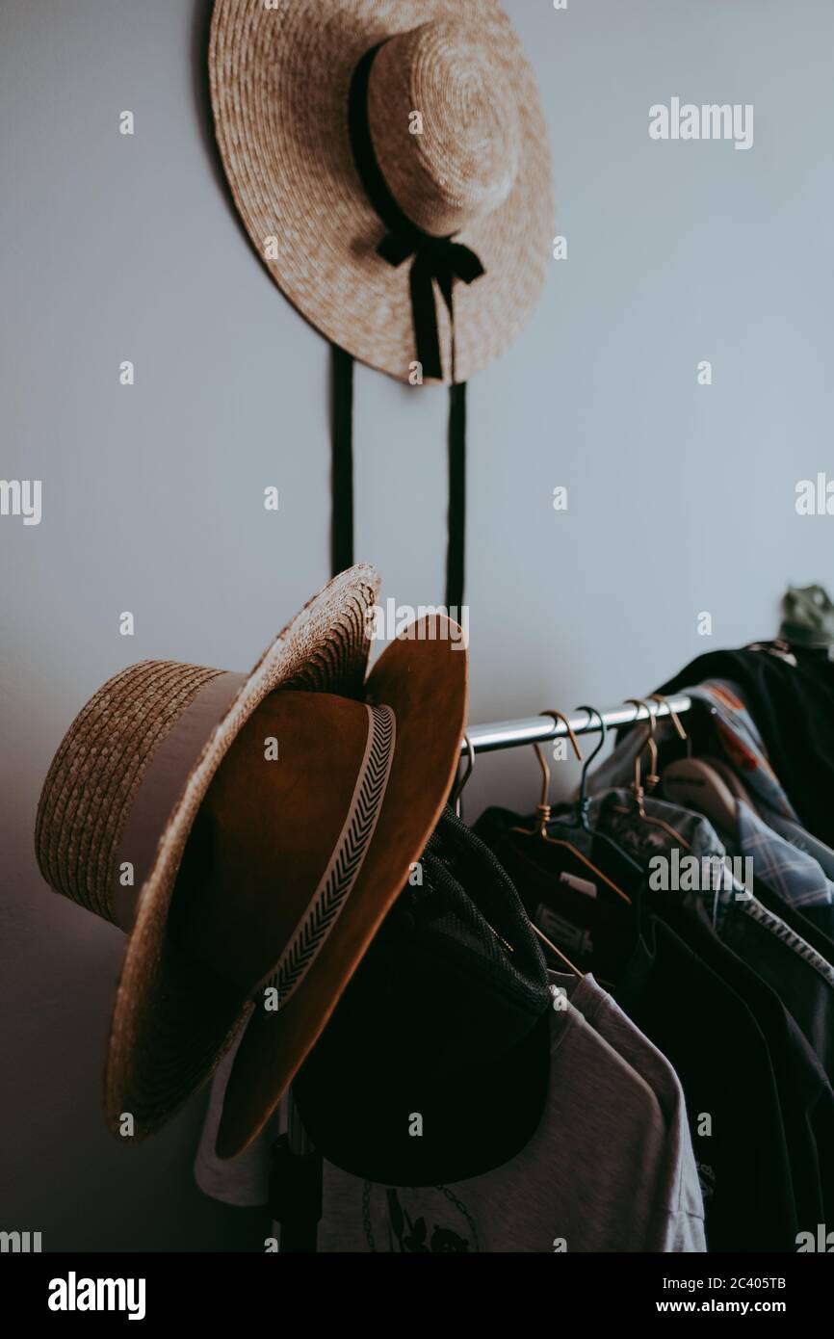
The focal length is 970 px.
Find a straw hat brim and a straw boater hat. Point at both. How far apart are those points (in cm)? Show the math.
Straw hat brim: pixel (153, 965), depth ≈ 52.8 cm
Straw boater hat: pixel (247, 838), depth ≈ 54.8 cm
Offset in the image plane ≈ 8.1 cm
Depth offset = 54.8 - 52.8 = 2.0 cm
Straight-line distance = sqrt(offset in the image plane^2 + depth offset^2) = sqrt(8.1^2 + 2.0^2) = 8.3 cm
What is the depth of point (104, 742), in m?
0.57
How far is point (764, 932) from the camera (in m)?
0.74
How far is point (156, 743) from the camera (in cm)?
55.1
